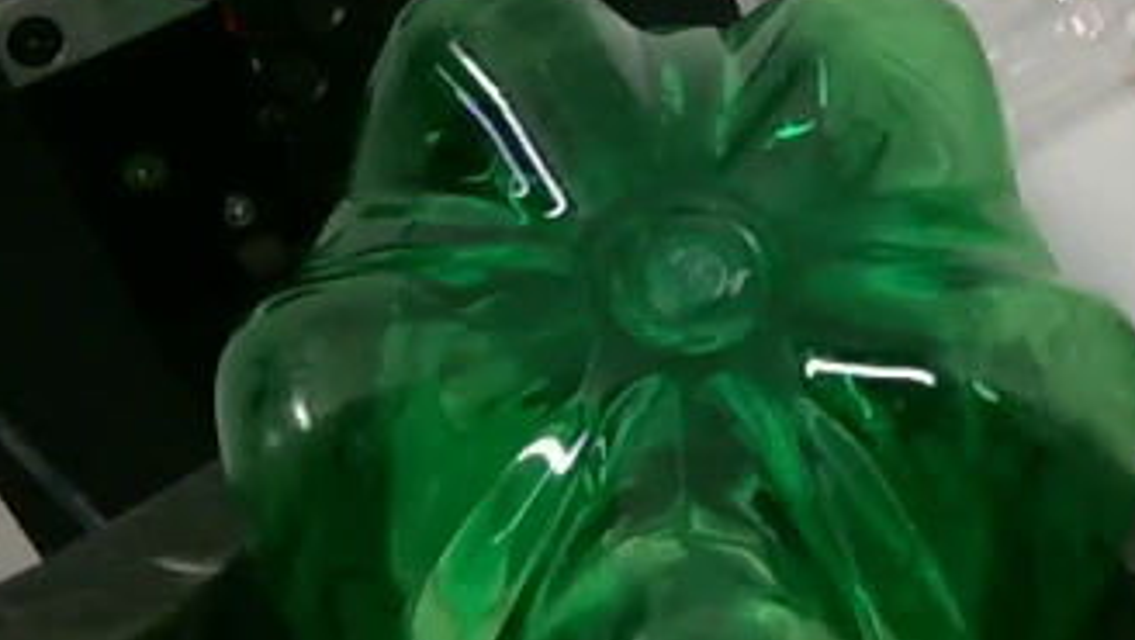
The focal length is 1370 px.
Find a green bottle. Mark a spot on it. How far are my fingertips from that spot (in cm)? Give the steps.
Where the fingertips would meet: pixel (687, 365), depth: about 14.9 cm
Green bottle: pixel (683, 437), depth: about 8.3 cm
Ahead = object depth - fingertip depth = 8.3 - 14.9 = -6.6 cm
Right of the fingertips: about 0.1 cm
Down from the fingertips: about -0.6 cm
Straight-line distance = sqrt(ahead^2 + right^2 + down^2) = sqrt((-6.6)^2 + 0.1^2 + (-0.6)^2) = 6.6 cm
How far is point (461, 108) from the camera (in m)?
0.10
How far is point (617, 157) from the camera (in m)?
0.09
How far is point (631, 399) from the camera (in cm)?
8.4
